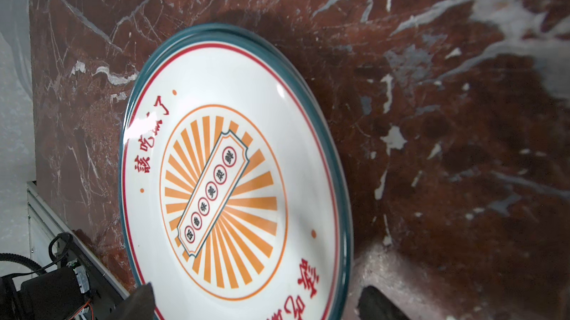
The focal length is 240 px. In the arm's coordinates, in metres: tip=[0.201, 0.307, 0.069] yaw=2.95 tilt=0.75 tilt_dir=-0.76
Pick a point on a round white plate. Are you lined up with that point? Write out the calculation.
Round white plate: at (234, 202)
Going straight down, the gripper lands at: (296, 257)
Error right in the picture ~ -0.046 m
Error up in the picture ~ 0.019 m
Picture right, in the arm's axes = (cos(yaw), sin(yaw)) = (cos(2.95), sin(2.95)) = (-0.982, 0.190)
Picture up, in the arm's axes = (-sin(yaw), cos(yaw)) = (-0.190, -0.982)
Move = error right * picture right + error up * picture up = -0.046 * (-0.982, 0.190) + 0.019 * (-0.190, -0.982) = (0.042, -0.027) m
New position = tip + move = (0.201, 0.307) + (0.042, -0.027) = (0.243, 0.280) m
Distance to move = sqrt(0.042**2 + (-0.027)**2) = 0.050 m
Lined up (within 0.02 m)? 0.050 >= 0.02, so no
